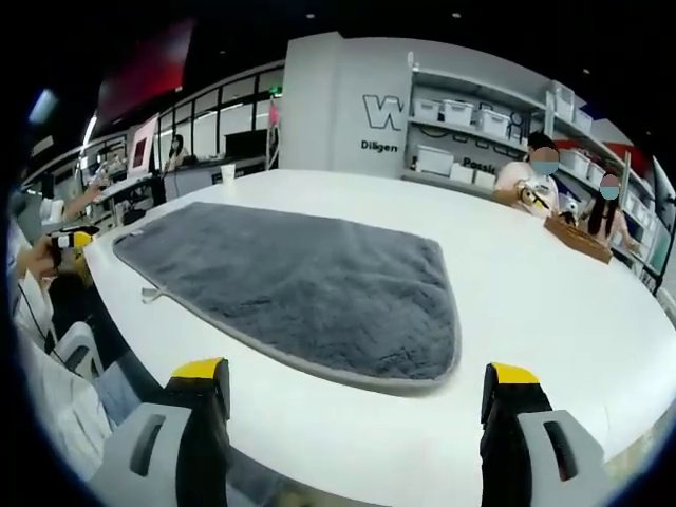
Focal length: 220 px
What is the distance between the camera and pixel (429, 78) in cm? Just the number. -> 163.3
What's the distance from my viewpoint to pixel (388, 74) in cm? Just the number. -> 201.3
Estimate the extra distance from the camera to pixel (471, 145) compared with pixel (465, 345). Answer in cm. Just the number. -> 194.6
What's the camera depth reading for pixel (250, 301) in cm? Just the number. -> 23.5
Work out how far pixel (236, 429) is from the camera's viewpoint. Answer in cm. Just the number. -> 11.6
